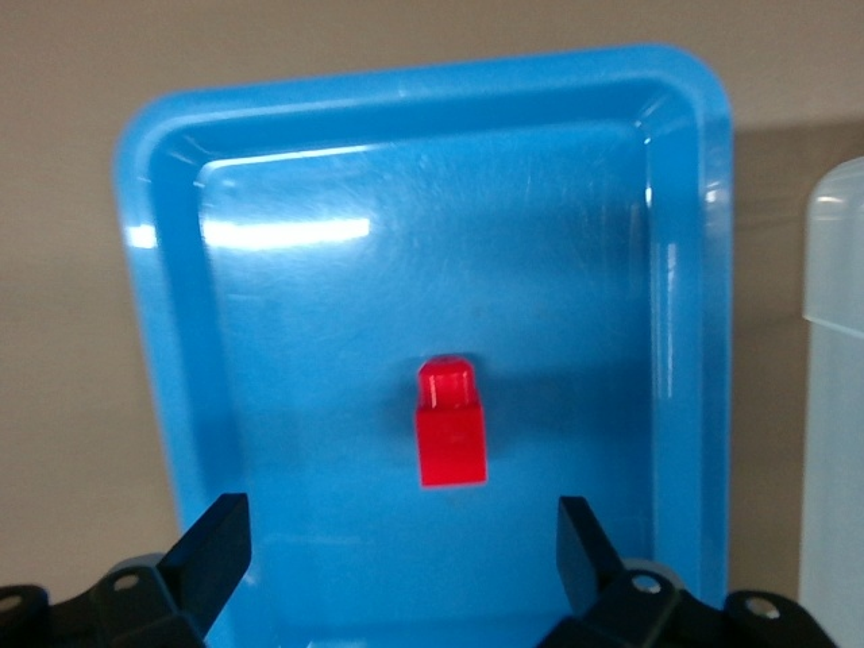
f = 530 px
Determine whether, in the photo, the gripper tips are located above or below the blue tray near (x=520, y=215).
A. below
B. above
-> A
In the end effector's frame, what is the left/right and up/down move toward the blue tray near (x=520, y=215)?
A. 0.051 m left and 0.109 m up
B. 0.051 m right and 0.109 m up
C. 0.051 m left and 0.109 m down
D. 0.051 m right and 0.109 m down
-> B
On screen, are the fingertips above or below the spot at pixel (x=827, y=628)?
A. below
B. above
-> B
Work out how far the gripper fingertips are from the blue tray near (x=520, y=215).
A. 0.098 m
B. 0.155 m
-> B
